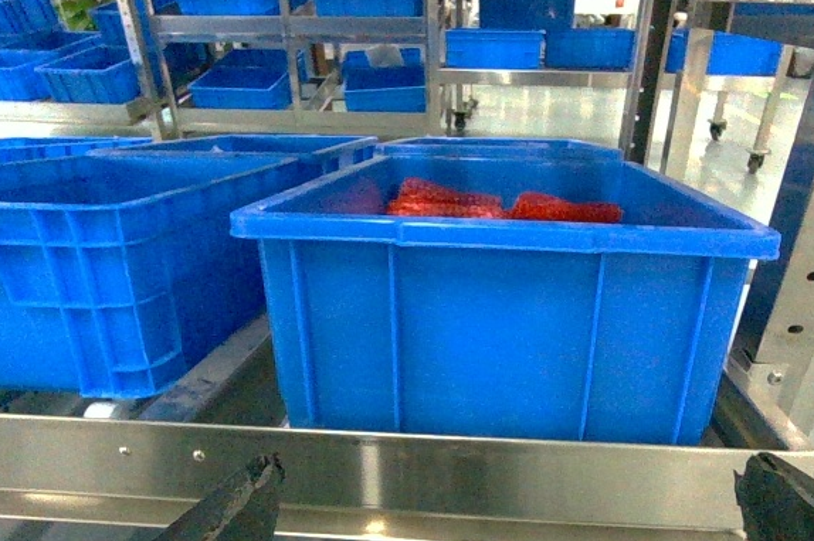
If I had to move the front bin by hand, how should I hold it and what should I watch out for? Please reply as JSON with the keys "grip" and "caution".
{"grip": "Hold it under the rim on two opposite sides", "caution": "Keep it level so the contents don't shift, and test the weight before lifting"}
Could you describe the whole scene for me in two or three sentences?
Several blue plastic bins sit on a metal frame, and the one in front holds some red, rough-textured items. Behind them are metal racks with more blue bins on their shelves. Dark, blurry shapes poke in at the bottom edge, probably parts of the gripper.
Forward gap along the tool axis between gripper tips and the crate at x=502, y=303? (Unit: inches) Tell me briefly.
That'd be 10.5 in.
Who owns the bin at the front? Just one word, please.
Unknown
